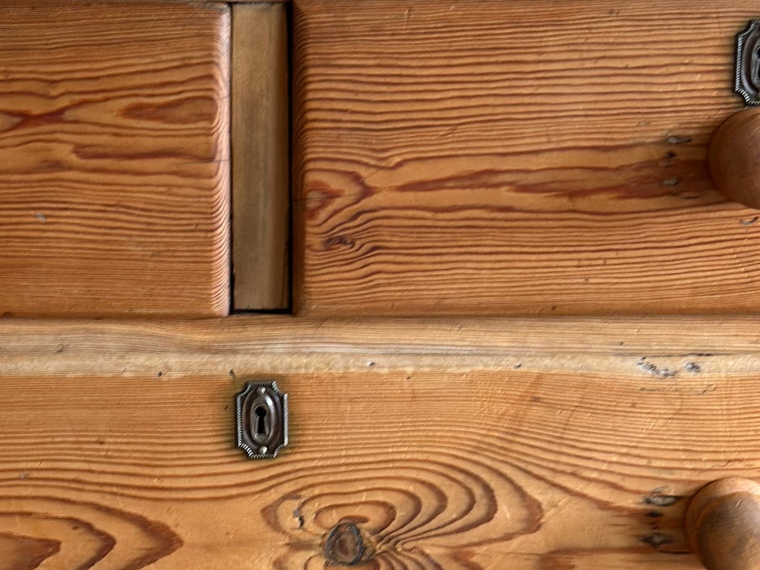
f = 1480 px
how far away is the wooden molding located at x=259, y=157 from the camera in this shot ~75.6cm.
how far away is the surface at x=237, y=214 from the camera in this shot ~76.1cm.
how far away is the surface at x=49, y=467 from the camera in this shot ~76.2cm.
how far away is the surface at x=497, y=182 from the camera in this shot ~74.9cm.
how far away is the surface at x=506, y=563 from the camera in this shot ~76.8cm.
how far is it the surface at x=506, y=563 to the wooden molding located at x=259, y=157 ~24.6cm.
